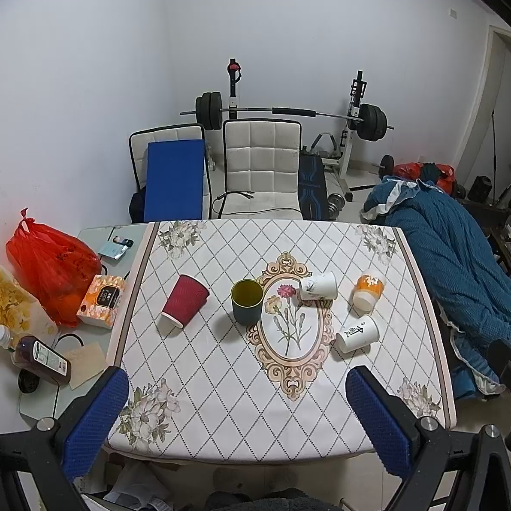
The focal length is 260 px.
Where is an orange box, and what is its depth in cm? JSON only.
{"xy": [102, 300], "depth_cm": 62.4}
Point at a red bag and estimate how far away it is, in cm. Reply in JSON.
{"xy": [50, 265], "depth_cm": 56.7}
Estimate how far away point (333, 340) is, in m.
0.600
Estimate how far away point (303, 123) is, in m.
1.966
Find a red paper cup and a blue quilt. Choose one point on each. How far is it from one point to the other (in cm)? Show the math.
Red paper cup: pixel (184, 300), depth: about 60.2 cm
Blue quilt: pixel (449, 273), depth: about 110.1 cm
Difference across the image: about 130.1 cm
Depth difference = 110.1 - 60.2 = 49.9 cm
Straight-line distance = sqrt(difference across the image^2 + depth difference^2) = sqrt(130.1^2 + 49.9^2) = 139.3 cm
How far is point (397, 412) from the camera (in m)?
0.077
